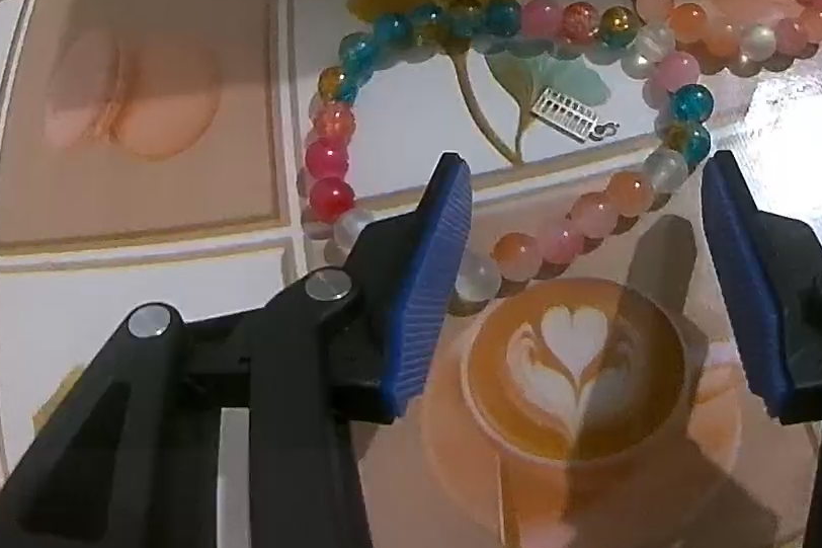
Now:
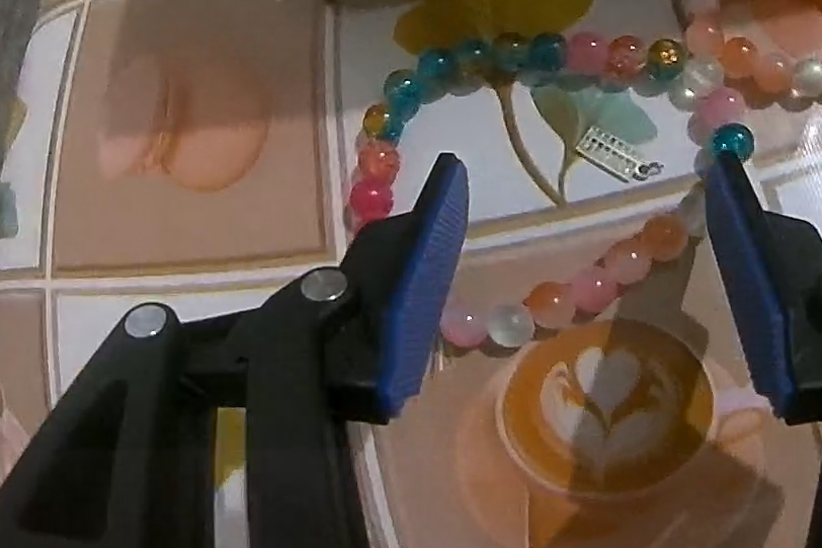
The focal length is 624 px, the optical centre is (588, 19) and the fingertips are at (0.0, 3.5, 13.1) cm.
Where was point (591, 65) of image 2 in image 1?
[545, 30]
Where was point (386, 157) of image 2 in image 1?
[341, 118]
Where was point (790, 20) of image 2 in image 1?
out of view
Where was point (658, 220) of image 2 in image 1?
[622, 176]
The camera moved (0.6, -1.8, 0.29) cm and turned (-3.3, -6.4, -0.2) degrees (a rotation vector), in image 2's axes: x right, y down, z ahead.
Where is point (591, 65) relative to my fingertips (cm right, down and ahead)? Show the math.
Same point in image 1: (545, 30)
Lens distortion: small
With the camera's turn undone = (545, 30) rotated by (3.3, 6.4, 0.2) degrees = (615, -6)
Parallax in y = -6 - 65 = -71 px
Pixels from centre = -6 - 19 = -25 px
Depth = (focal length * move down - pixels from centre * move ahead) / parallax = (624 * (-1.8) - (-25) * 0.29) / (-71) = (-1123.2 - (-7.25)) / (-71) = -1115.95 / (-71) = 15.7 cm
Right of the camera = (x - centre x) * depth / focal length = (591 - 588) * 15.7 / 624 = 0.1 cm
Down from the camera = (y - centre y) * depth / focal length = (65 - 19) * 15.7 / 624 = 1.2 cm
Offset = (right, down, depth) - fingertips = (0.1, 1.2, 15.7) - (0.0, 3.5, 13.1) = (0.1, -2.3, 2.6) cm
Between the fingers? no
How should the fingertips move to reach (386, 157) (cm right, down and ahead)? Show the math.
Same point in image 1: (341, 118)
Lens distortion: noticeable, but triangulation still works here
With the camera's turn undone = (341, 118) rotated by (3.3, 6.4, 0.2) degrees = (420, 78)
Parallax in y = 78 - 157 = -79 px
Pixels from centre = 78 - 19 = 59 px
Depth = (focal length * move down - pixels from centre * move ahead) / parallax = (624 * (-1.8) - 59 * 0.29) / (-79) = (-1123.2 - 17.11) / (-79) = -1140.31 / (-79) = 14.4 cm
Right of the camera: about -4.9 cm
Down from the camera: about 3.4 cm
Offset = (right, down, depth) - fingertips = (-4.9, 3.4, 14.4) - (0.0, 3.5, 13.1) = (-4.9, -0.1, 1.3) cm
Between the fingers? maybe
